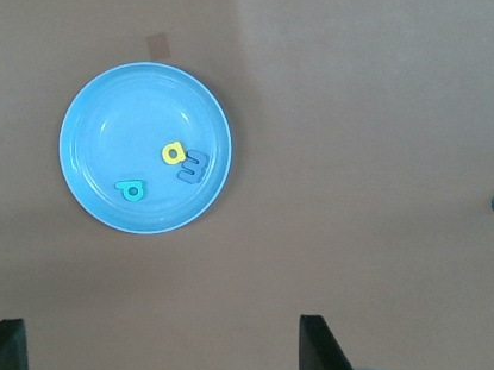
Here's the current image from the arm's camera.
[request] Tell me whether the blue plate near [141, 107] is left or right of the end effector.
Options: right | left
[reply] left
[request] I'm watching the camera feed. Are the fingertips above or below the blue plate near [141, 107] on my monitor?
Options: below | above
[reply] below
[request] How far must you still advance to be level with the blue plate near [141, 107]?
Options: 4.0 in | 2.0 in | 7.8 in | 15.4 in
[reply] 15.4 in
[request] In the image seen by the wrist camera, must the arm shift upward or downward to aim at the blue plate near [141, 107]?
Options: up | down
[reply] up
